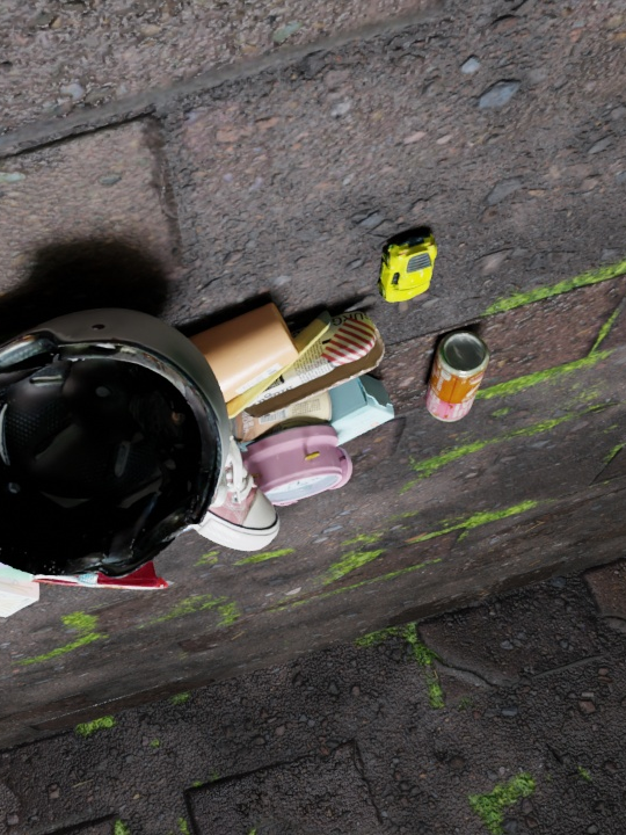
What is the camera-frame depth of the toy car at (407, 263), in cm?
99.5
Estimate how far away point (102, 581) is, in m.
1.369
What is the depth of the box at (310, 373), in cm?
106.1
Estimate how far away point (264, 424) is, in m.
1.140
